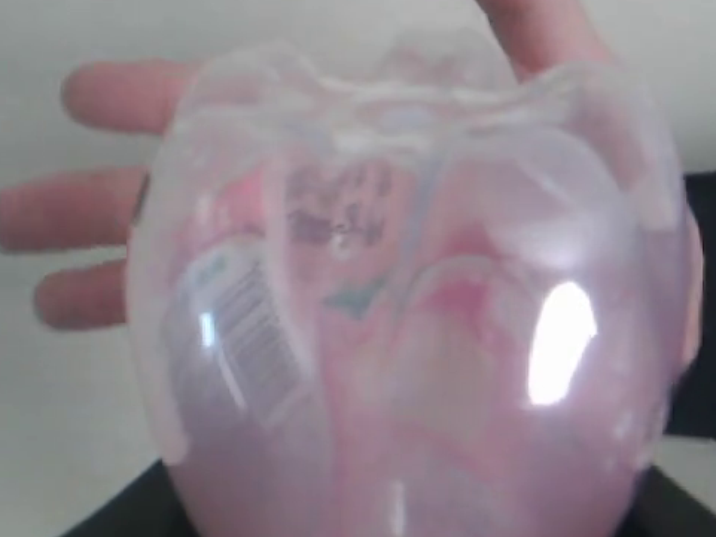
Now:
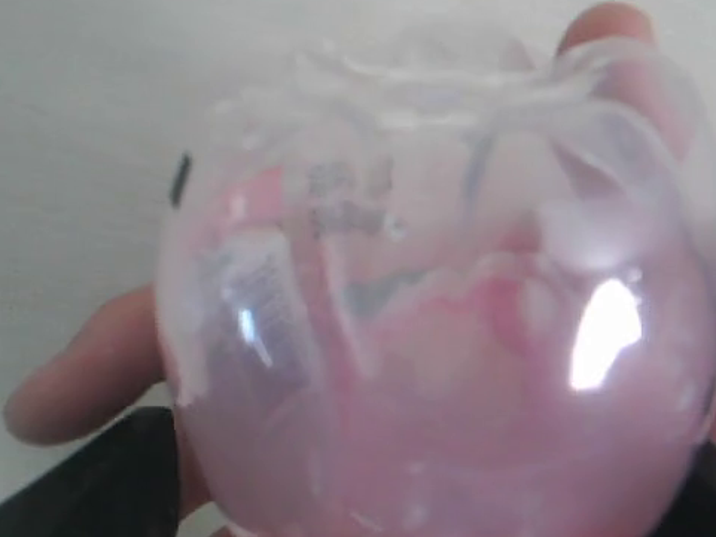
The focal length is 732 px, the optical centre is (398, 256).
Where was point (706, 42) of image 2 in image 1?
[600, 1]
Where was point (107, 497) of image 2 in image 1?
on the gripper
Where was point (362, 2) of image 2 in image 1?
out of view
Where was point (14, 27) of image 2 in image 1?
out of view
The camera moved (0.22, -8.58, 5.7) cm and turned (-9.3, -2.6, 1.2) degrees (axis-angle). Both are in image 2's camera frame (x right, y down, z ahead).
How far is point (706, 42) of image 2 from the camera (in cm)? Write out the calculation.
In image 1: (600, 1)
Lens distortion: small
Without the rotation = (600, 1) rotated by (9.3, 2.6, -1.2) degrees = (646, -152)
Parallax in y = -152 − 42 = -194 px
Pixels from centre = -152 − 256 = -408 px
Depth = (focal length × move down − pixels from centre × move ahead) ÷ parallax = (732 × (-8.58) − (-408) × 5.7) ÷ (-194) = (-6280.56 − (-2325.6)) ÷ (-194) = -3954.96 ÷ (-194) = 20.4 cm
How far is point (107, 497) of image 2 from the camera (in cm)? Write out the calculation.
In image 1: it moves with the camera, so can't triangulate
Estimated depth ≈ 8.3 cm
